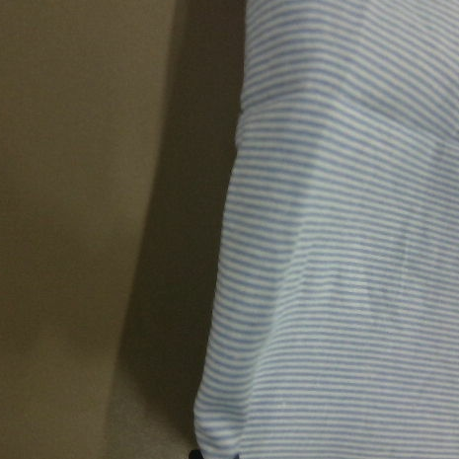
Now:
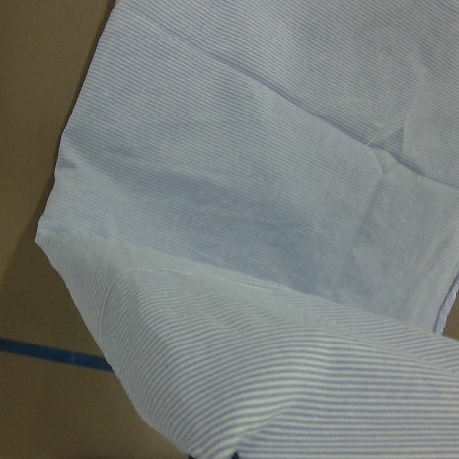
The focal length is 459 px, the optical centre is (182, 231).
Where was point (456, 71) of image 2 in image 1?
out of view
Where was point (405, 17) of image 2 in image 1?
out of view
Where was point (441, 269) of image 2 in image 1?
out of view
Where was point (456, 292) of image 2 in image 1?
out of view
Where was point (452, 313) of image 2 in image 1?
out of view
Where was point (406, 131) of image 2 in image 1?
out of view
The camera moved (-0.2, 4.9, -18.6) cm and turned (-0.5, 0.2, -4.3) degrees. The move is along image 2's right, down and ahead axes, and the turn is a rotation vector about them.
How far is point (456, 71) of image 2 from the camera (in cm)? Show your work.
In image 1: out of view, so can't triangulate
Depth by eye ≈ 38.3 cm
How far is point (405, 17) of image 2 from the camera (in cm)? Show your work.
In image 1: out of view, so can't triangulate
Depth by eye ≈ 36.5 cm
